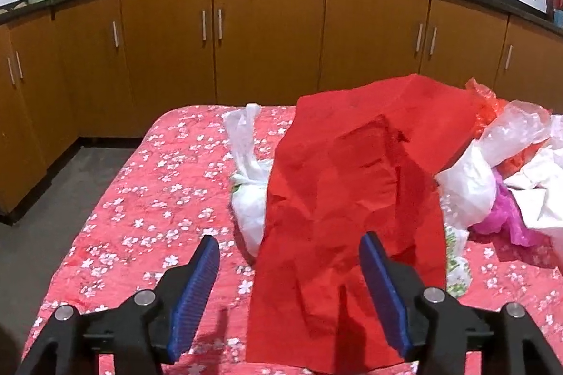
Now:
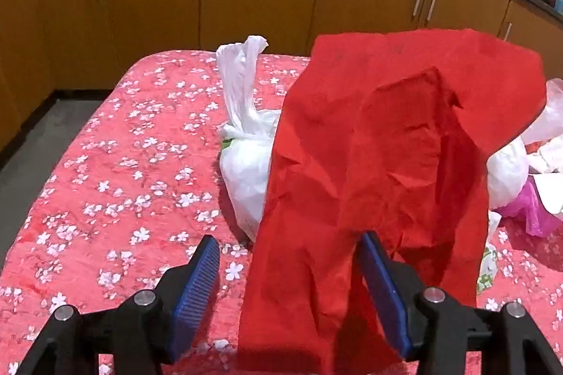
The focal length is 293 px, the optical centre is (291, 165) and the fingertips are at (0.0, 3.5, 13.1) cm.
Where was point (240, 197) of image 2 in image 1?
[246, 228]
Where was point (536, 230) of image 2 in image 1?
[519, 239]
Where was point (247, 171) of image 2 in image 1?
[251, 208]
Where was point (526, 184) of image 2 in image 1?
[500, 201]
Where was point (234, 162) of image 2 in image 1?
[241, 202]
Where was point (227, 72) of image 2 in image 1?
[232, 133]
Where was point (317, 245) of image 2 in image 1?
[303, 260]
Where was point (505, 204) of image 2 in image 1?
[479, 221]
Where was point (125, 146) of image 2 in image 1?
[155, 191]
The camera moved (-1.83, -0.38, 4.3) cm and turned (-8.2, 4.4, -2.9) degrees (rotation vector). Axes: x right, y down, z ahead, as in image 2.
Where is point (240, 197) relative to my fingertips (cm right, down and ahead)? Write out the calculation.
In image 1: (246, 228)
Lens distortion: too large to triangulate
Depth by eye ≈ 14.0 cm
Right of the camera = (x − centre x) × depth ÷ focal length = (240 − 291) × 14.0 ÷ 293 = -2.4 cm
Down from the camera = (y − centre y) × depth ÷ focal length = (197 − 165) × 14.0 ÷ 293 = 1.5 cm
From the fingertips = (right, down, depth) − fingertips = (-2.4, 1.5, 14.0) − (0.0, 3.5, 13.1) = (-2.4, -2.0, 0.9) cm
Is that point where the fingertips would close? maybe
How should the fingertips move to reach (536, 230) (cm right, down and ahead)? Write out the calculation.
In image 1: (519, 239)
Lens distortion: too large to triangulate
Depth by eye ≈ 17.3 cm
Right of the camera ≈ 20.1 cm
Down from the camera ≈ 5.3 cm
From the fingertips = (right, down, depth) − fingertips = (20.1, 5.3, 17.3) − (0.0, 3.5, 13.1) = (20.1, 1.8, 4.2) cm
Is that point where the fingertips would close? no
